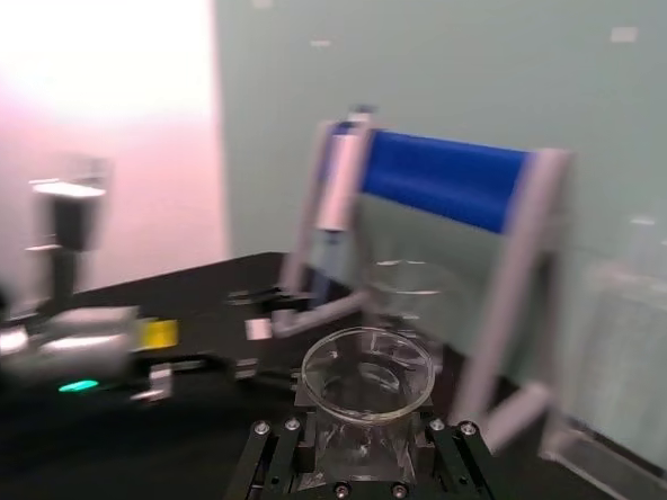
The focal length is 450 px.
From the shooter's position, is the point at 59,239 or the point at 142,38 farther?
the point at 142,38

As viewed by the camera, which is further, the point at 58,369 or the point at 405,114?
the point at 405,114

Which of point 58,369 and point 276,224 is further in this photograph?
point 276,224

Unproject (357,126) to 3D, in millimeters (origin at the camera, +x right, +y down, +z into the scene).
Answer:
(26, -130, 469)

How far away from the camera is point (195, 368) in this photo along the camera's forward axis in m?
0.338

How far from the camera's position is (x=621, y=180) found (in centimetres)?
37.6

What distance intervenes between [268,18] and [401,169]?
1.631ft

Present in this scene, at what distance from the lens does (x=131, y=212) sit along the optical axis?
98.8 cm

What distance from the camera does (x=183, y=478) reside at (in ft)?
1.224

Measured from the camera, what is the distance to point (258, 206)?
0.953m

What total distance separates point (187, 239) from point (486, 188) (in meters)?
0.859

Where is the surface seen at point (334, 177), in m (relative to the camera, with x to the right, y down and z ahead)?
(0.001, -0.079, 0.483)

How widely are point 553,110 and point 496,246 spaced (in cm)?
15.5

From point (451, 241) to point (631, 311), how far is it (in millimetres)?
210

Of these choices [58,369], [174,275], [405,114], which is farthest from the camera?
[174,275]

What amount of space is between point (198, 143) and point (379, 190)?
0.681 meters

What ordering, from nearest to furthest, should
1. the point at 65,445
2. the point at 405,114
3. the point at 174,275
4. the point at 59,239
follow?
the point at 59,239 < the point at 65,445 < the point at 405,114 < the point at 174,275

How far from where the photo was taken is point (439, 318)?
1.594 feet

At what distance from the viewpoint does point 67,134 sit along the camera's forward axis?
87.2 cm

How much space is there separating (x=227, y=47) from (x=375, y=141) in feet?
1.964

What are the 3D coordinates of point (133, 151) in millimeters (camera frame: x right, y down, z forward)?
(-426, -210, 949)

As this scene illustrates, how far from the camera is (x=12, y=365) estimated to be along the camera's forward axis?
292 mm

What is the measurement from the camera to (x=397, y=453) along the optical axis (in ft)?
0.460
